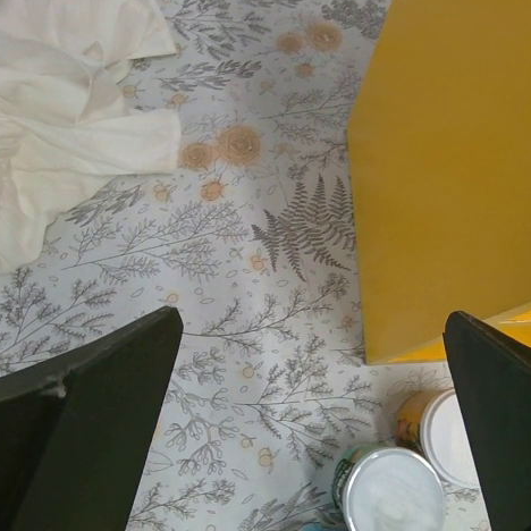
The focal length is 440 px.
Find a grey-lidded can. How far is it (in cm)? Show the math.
Location: (387, 488)
Edge pixels: (333, 487), (441, 487)
Size in the image = 441 - 333 = 108 px
Actual size ≈ 7.6 cm
Depth = focal length * actual size / size in the image = 440 * 7.6 / 108 = 31.0 cm
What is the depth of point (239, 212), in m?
0.406
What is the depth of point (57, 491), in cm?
8.3
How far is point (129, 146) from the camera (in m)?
0.373
